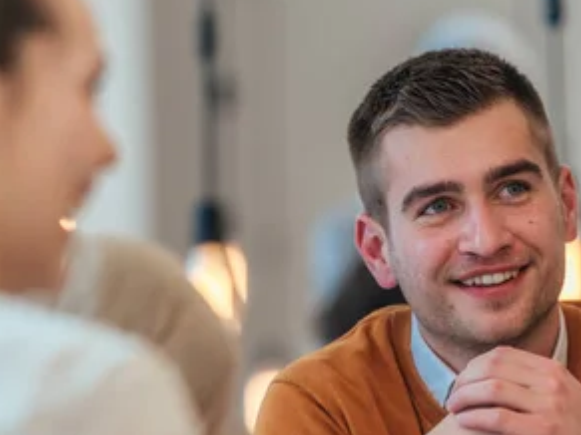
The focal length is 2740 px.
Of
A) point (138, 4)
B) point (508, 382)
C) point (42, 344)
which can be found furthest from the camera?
point (138, 4)

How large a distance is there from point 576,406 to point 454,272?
0.41 m

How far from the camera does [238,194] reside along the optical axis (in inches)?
511

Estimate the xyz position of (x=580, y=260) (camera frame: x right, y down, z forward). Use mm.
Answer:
(683, 101, 6488)

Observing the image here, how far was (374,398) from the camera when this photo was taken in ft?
10.8

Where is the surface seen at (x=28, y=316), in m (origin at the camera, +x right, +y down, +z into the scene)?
(-0.16, 0.06, 1.64)

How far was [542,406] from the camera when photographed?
9.45 ft

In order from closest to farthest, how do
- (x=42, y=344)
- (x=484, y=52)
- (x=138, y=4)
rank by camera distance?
(x=42, y=344), (x=484, y=52), (x=138, y=4)

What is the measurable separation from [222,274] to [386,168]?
156 inches

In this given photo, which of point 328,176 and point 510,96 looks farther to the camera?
point 328,176

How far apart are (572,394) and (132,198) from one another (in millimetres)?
9124

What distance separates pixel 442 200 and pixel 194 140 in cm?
969

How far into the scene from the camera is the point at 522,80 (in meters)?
3.36

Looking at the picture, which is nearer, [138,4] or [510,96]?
[510,96]

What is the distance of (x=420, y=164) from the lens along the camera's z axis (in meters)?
3.29

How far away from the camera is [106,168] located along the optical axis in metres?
1.98

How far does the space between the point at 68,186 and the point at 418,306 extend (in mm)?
1471

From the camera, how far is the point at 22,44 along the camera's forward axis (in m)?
1.84

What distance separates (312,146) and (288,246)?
1.60 ft

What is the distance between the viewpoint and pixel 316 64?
43.0 feet

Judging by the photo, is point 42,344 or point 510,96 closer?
point 42,344

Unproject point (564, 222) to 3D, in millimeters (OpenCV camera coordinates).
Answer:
(333, 6, 3354)

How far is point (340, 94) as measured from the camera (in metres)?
13.0
